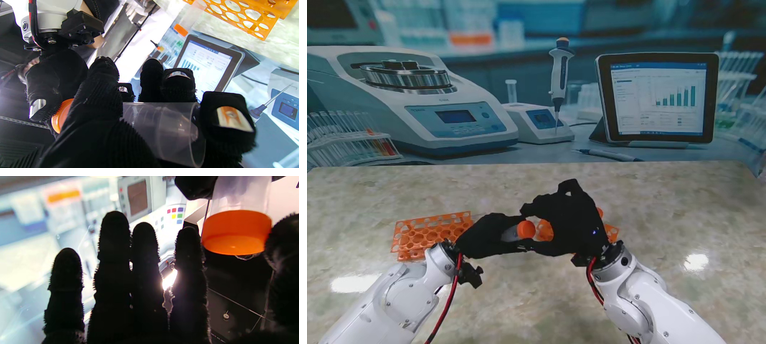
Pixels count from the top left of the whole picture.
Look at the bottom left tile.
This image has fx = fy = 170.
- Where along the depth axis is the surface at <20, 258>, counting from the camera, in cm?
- 51.9 cm
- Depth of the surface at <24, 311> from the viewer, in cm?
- 58.6 cm
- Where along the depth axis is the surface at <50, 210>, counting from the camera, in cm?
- 54.5 cm
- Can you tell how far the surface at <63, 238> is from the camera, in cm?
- 61.2 cm
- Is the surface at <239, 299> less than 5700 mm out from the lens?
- yes
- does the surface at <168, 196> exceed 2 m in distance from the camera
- no
